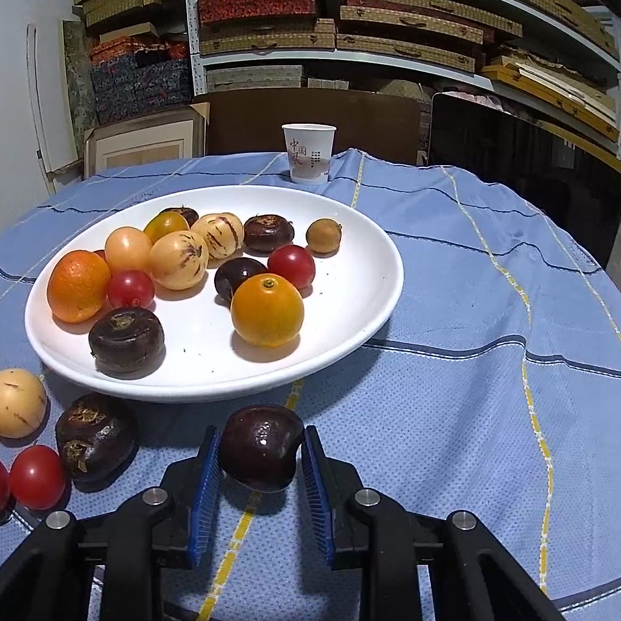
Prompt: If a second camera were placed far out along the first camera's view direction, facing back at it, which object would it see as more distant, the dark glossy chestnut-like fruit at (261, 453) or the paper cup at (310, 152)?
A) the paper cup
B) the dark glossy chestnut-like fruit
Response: B)

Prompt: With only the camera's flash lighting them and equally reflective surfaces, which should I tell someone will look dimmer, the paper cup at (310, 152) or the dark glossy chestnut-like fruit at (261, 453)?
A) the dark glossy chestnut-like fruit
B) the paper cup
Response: B)

